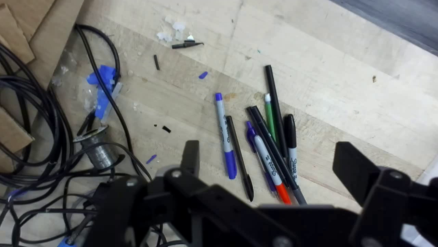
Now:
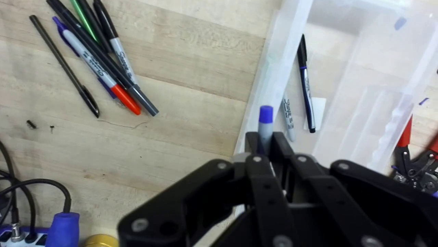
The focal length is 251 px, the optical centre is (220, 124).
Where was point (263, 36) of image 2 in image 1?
[423, 168]
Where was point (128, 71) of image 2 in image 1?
[294, 174]
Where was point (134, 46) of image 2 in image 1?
[304, 153]
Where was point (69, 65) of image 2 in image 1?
[243, 156]
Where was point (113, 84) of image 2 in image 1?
[279, 183]
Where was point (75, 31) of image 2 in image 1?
[263, 138]
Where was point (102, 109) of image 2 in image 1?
[255, 193]
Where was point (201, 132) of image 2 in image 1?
hidden
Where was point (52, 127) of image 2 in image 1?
hidden
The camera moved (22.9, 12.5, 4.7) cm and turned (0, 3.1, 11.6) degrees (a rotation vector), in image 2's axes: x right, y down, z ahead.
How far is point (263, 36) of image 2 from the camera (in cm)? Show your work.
Same point in image 1: (423, 168)
Lens distortion: small
Corrected for the turn = (423, 168) rotated by (0, -3.1, -11.6) degrees = (406, 128)
Disparity in x = 406 - 263 = 143 px
Pixels from centre = 406 - 220 = 186 px
Depth = (focal length * move right - pixels from centre * move ahead) / disparity = (251 * 22.9 - 186 * 4.7) / 143 = (5747.9 - 874.2) / 143 = 4873.7 / 143 = 34.1 cm
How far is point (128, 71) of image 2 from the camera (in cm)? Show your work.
Same point in image 1: (294, 174)
Lens distortion: small
Corrected for the turn = (294, 174) rotated by (0, -3.1, -11.6) degrees = (288, 159)
Disparity in x = 288 - 128 = 160 px
Pixels from centre = 288 - 220 = 68 px
Depth = (focal length * move right - pixels from centre * move ahead) / disparity = (251 * 22.9 - 68 * 4.7) / 160 = (5747.9 - 319.6) / 160 = 5428.3 / 160 = 33.9 cm
